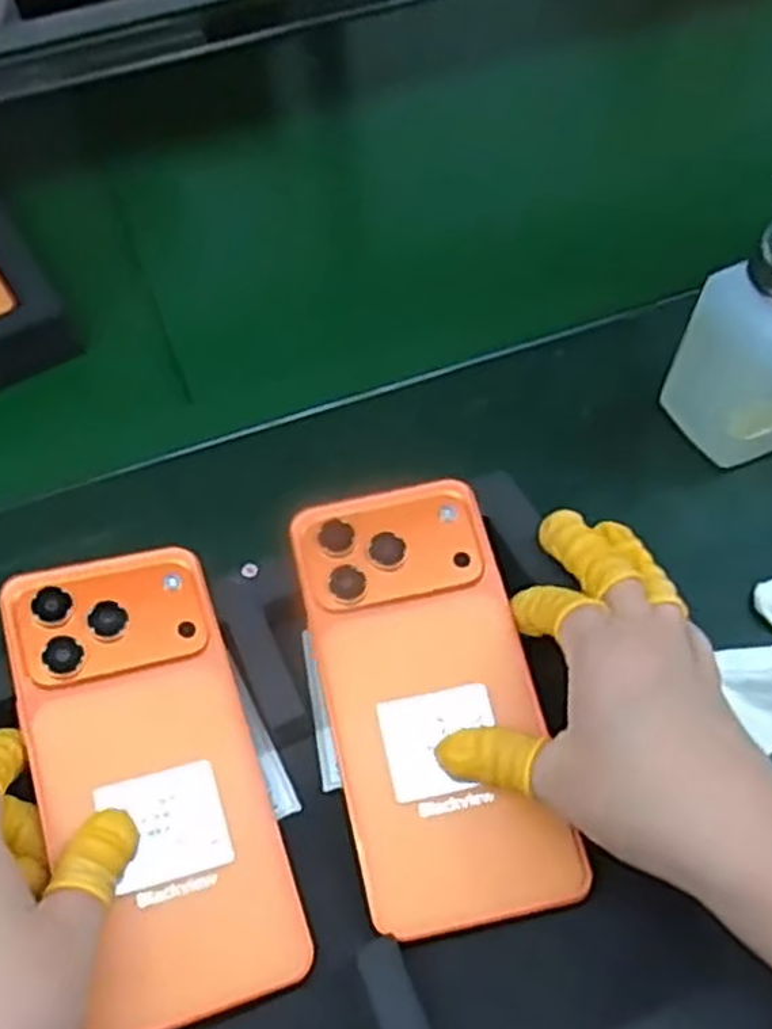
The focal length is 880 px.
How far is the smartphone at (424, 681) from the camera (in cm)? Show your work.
Edges: (387, 489), (488, 923)
Actual span across the line of sight ~ 16.4 cm
Span in pixels = sqrt((488 - 387)**2 + (923 - 489)**2) = 446 px
Distance = focal length * actual span / span in pixels = 880 * 16.4 / 446 = 32.4 cm
